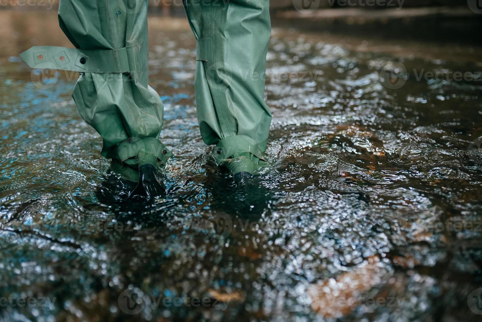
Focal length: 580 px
Find the distance between the trouser cuff at (236, 148) and the camera. Give it in metres. Approximately 1.50 m.
